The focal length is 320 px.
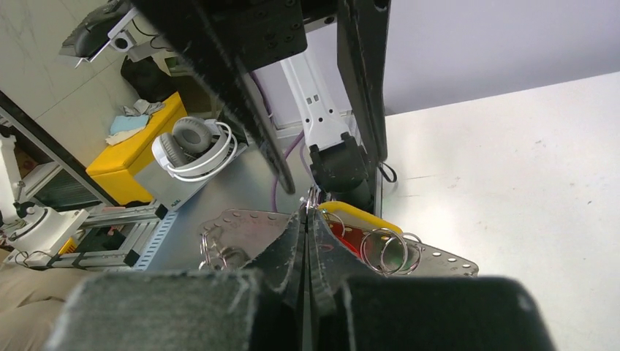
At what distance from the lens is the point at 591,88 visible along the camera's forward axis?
0.553 metres

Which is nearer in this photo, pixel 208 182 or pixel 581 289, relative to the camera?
pixel 581 289

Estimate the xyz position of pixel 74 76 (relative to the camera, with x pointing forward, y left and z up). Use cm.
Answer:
(224.4, 169.2, 73.1)

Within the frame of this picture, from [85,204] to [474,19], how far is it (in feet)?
9.716

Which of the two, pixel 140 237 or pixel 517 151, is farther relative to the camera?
pixel 140 237

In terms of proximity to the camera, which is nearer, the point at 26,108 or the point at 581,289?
the point at 581,289

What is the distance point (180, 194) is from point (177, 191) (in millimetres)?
16

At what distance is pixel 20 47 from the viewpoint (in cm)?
196.0

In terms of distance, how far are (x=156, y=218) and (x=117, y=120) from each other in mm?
2217

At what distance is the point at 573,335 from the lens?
317 millimetres

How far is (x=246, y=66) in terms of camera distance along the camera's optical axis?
17.9cm

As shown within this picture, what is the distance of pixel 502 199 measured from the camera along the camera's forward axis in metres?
0.456

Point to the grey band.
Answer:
(240, 219)

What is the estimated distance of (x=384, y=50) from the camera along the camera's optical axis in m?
0.139

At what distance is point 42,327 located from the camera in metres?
0.583

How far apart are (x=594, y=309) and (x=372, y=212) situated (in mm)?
287

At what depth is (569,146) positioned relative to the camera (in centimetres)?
48.0

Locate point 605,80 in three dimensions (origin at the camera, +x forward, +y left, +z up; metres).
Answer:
(0.556, -0.523, 0.174)
